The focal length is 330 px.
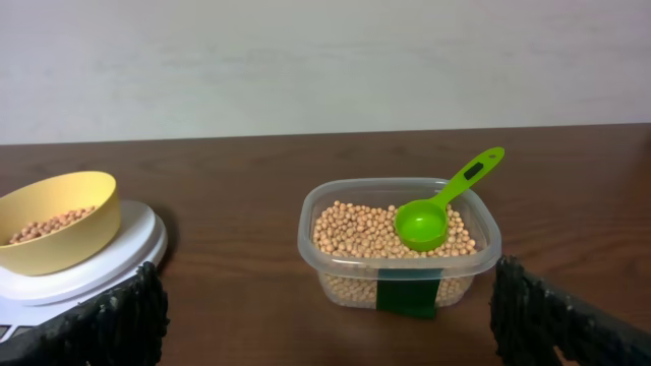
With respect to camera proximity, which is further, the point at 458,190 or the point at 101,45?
the point at 101,45

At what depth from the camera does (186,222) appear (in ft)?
1.351

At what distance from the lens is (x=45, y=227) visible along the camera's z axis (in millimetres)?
331

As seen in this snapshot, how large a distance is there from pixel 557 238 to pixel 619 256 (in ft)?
0.160

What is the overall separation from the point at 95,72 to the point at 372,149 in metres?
0.506

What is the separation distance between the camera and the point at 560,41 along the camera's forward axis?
53.1cm

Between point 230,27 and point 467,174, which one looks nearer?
point 467,174

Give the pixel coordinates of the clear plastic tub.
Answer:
(309, 249)

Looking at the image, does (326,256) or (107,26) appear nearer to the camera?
(326,256)

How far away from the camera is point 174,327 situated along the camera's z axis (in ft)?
0.926

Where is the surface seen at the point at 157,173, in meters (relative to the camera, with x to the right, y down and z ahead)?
(-0.266, -0.013, 0.529)

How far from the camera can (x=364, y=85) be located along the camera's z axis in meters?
0.574

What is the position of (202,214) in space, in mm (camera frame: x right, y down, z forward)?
(-154, 42, 424)

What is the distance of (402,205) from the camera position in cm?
32.6

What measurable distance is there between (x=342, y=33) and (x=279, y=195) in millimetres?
287

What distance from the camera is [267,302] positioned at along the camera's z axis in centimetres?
29.8

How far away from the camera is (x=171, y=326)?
283 mm

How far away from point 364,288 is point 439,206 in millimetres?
97
